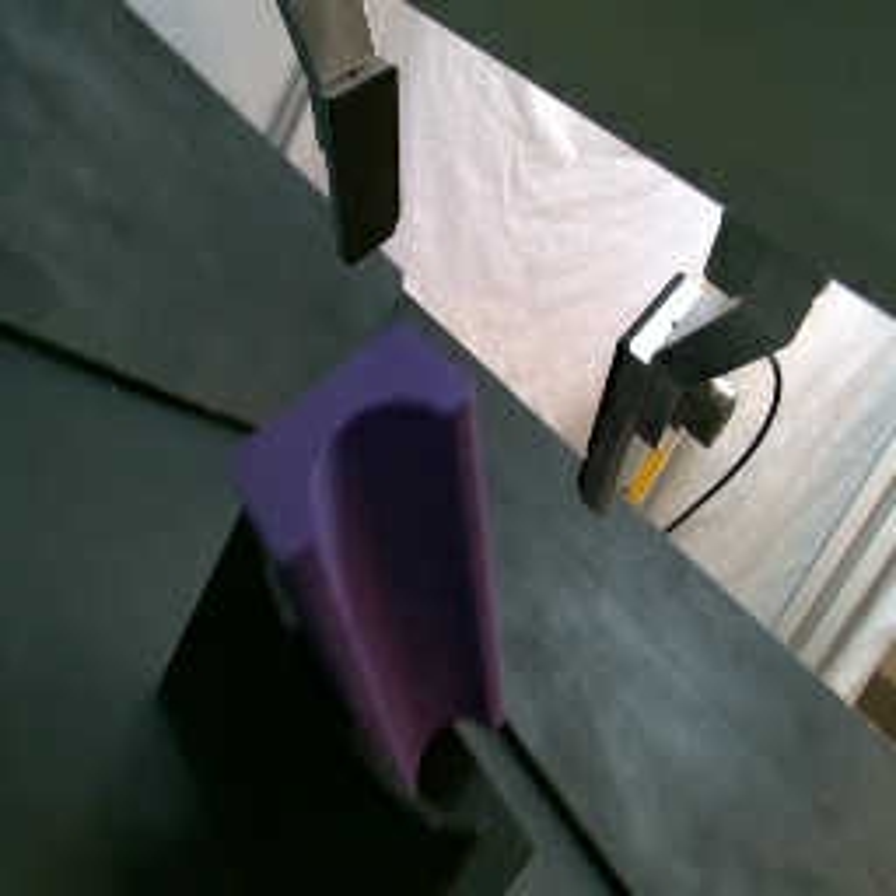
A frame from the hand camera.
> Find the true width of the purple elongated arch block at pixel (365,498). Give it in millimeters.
I'd say 61 mm.
